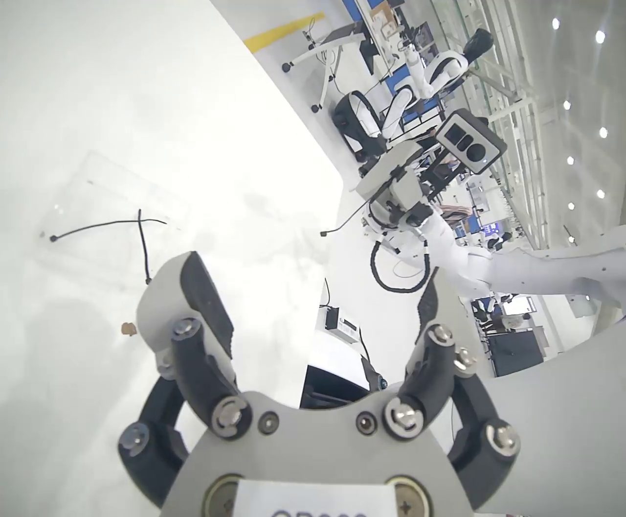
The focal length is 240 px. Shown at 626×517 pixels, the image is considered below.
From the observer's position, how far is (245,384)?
28.5 cm

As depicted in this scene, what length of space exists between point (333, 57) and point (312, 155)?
2.441 metres

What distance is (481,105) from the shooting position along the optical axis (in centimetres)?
465.6

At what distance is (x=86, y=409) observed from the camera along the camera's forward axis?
0.171 metres

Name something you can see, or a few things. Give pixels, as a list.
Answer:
- faint clear sheet (112, 182)

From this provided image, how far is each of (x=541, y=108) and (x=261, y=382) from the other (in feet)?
22.049

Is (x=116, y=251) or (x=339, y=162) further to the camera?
(x=339, y=162)

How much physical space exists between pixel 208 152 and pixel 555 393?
61.5cm

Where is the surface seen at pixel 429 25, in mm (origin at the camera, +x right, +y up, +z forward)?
(2132, 4484, 4155)

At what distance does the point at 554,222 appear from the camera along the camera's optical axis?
14.554 feet

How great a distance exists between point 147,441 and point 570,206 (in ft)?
20.982

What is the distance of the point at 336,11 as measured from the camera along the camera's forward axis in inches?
142.56

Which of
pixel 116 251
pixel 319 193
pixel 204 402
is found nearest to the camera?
pixel 204 402

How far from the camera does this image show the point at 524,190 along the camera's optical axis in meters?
4.505

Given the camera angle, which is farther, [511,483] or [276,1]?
[276,1]

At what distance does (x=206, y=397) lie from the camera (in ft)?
0.209

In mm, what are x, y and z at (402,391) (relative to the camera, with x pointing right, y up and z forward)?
(24, -38, 66)

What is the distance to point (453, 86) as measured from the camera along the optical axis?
2.118m
